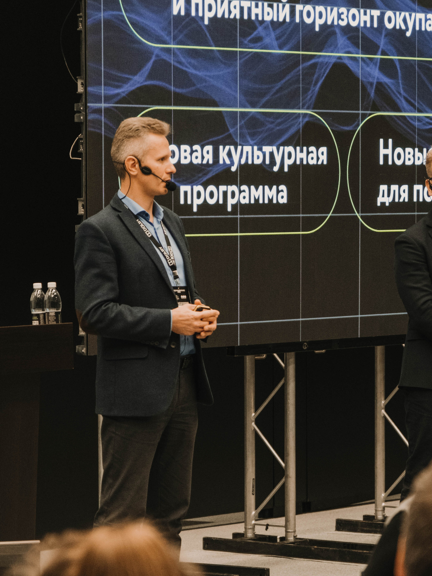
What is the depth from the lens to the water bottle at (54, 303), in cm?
1020.0
